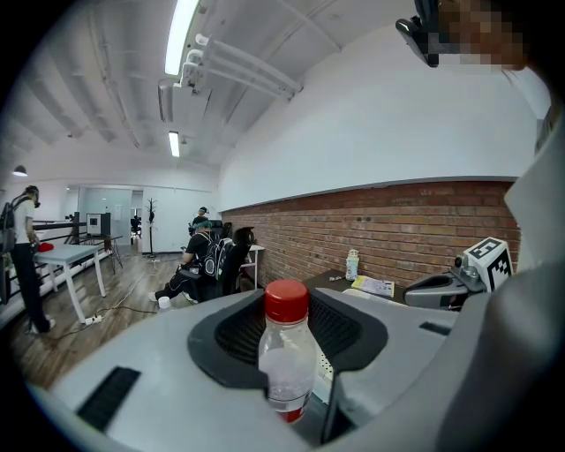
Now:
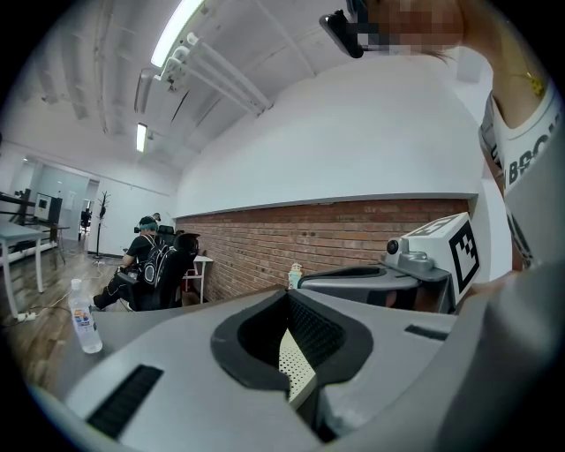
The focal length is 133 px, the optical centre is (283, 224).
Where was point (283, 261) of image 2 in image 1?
[338, 247]
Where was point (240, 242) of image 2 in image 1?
[291, 230]
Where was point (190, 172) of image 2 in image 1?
[228, 167]
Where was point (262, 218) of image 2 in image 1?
[312, 205]
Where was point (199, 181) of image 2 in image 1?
[239, 174]
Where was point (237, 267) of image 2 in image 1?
[289, 254]
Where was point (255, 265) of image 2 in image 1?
[308, 251]
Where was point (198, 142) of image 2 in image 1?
[230, 137]
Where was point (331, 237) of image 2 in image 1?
[387, 222]
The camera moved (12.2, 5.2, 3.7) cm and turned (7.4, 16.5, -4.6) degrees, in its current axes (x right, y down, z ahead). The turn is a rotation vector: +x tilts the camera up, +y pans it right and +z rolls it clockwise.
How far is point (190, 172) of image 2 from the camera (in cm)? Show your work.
In image 1: (228, 167)
Lens distortion: too large to triangulate
Depth ≈ 306.4 cm
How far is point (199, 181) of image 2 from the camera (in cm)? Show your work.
In image 1: (239, 174)
Lens distortion: too large to triangulate
Depth ≈ 239.9 cm
